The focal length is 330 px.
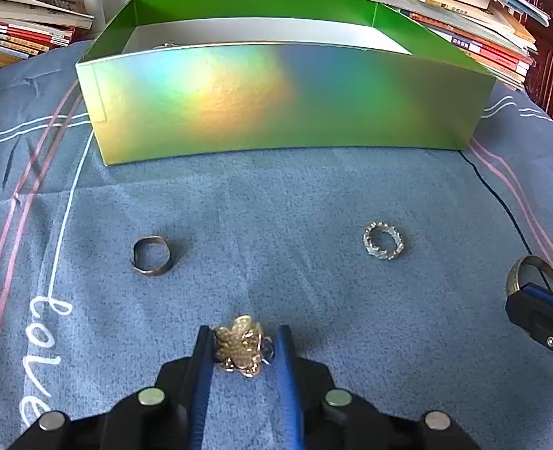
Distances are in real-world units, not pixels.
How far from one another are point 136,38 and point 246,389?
0.314 meters

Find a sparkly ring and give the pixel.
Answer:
(383, 241)

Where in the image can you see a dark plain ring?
[150, 255]

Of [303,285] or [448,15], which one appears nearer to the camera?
[303,285]

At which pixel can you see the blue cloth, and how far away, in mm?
(349, 297), 145 mm

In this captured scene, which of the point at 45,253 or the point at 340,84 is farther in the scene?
the point at 340,84

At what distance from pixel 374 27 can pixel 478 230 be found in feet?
0.913

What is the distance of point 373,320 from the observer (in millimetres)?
139

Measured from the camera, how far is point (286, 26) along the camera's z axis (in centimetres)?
31.6

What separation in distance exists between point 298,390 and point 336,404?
0.46 inches

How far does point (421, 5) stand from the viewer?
0.312 metres

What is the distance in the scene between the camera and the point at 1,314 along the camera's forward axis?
115mm

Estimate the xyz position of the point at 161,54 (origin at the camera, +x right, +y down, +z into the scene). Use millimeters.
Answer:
(-55, -86, 142)

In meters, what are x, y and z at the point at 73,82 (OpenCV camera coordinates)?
(-0.204, -0.153, 0.271)

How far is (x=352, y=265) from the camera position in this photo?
157 mm

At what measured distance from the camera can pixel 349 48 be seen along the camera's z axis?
160 millimetres

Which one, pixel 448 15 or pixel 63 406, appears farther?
pixel 448 15

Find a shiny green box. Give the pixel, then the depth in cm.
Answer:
(286,98), 17.9 cm

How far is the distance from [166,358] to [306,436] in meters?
0.075

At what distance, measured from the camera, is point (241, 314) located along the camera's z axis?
0.135m

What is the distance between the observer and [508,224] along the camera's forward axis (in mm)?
192
